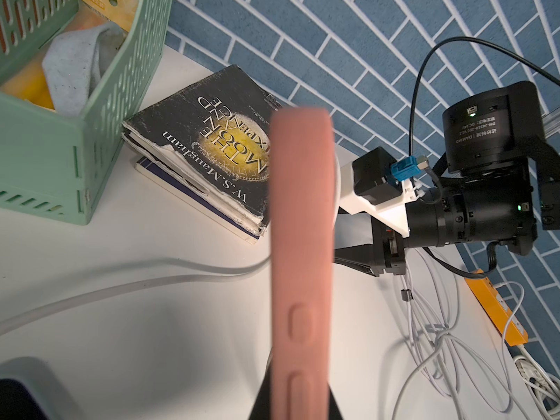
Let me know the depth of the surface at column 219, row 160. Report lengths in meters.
0.247 meters
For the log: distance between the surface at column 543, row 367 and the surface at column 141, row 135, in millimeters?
824 millimeters
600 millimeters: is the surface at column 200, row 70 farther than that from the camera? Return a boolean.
false
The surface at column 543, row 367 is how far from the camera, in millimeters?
455 millimeters
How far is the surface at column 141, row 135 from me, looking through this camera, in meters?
0.212 meters
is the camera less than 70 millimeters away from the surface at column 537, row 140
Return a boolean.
false
